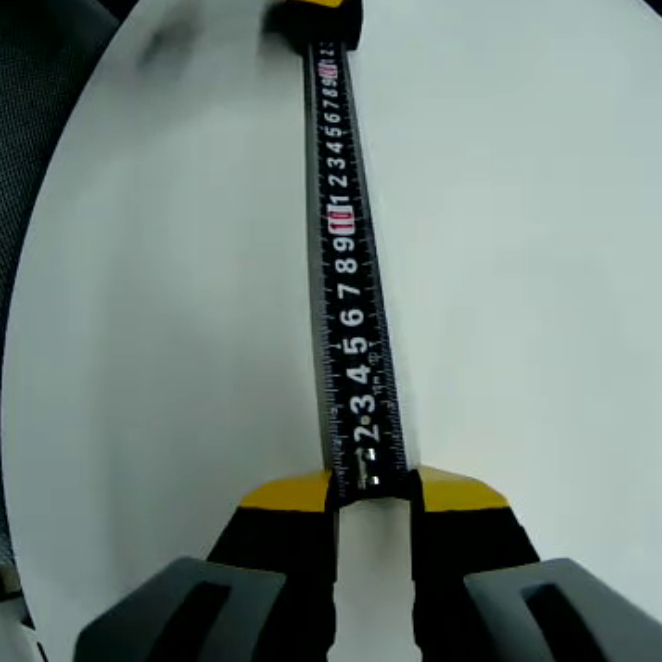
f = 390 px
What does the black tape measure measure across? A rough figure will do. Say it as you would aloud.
twenty-three millimetres
